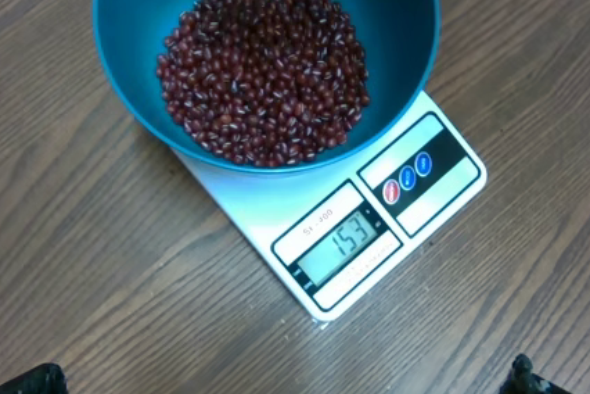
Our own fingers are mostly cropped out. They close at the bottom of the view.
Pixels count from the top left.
fingers to the bowl seen at (130, 65) forward along the approach axis: 0.178 meters
the scale seen at (380, 224) forward offset from the jaw tips along the tool axis: 0.191 meters
the bowl seen at (130, 65) lateral position vs fingertips: Left 0.084 meters
the scale seen at (380, 224) left-right offset from the gripper axis: Right 0.057 meters
Aim at the bowl seen at (130, 65) image vertical direction: Up
